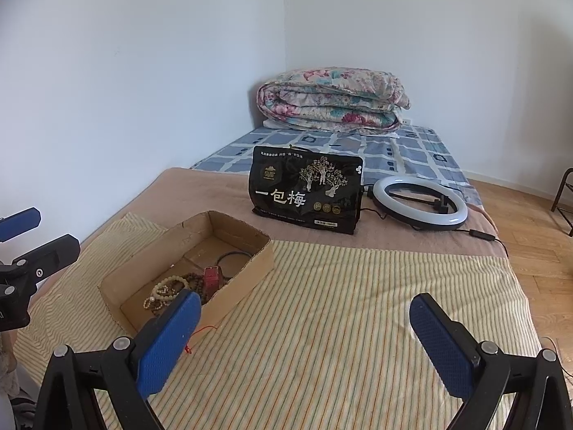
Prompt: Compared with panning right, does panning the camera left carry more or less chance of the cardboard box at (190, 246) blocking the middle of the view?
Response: more

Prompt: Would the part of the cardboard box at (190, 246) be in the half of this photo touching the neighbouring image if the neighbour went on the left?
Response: yes

